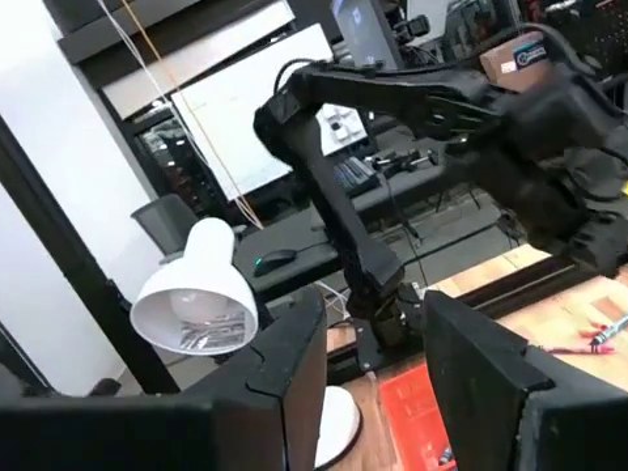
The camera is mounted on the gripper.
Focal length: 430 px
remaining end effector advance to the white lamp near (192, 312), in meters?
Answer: Around 0.311 m.
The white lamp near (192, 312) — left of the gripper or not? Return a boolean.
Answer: True
